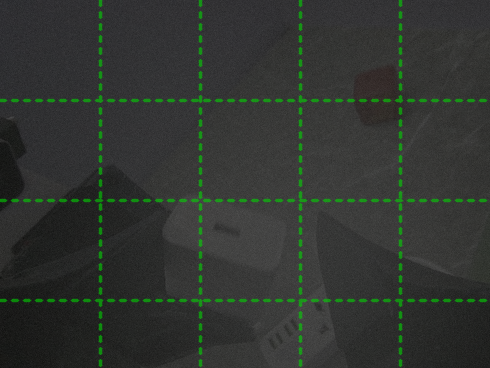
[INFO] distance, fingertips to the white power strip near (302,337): 21.7cm
